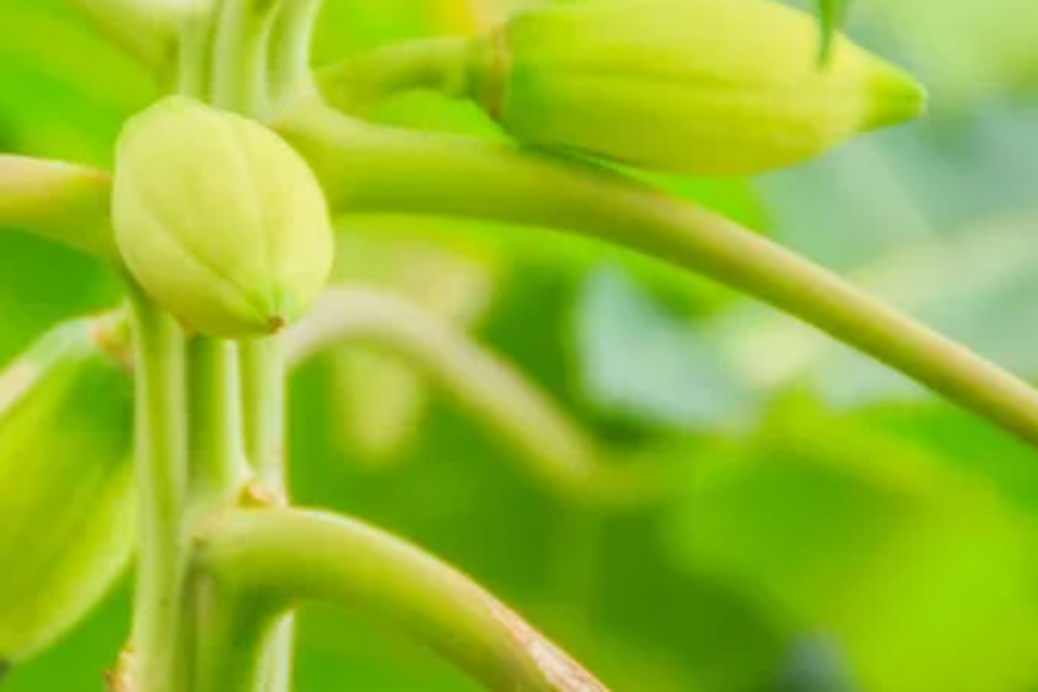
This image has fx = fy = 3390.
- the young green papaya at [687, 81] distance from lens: 587 millimetres
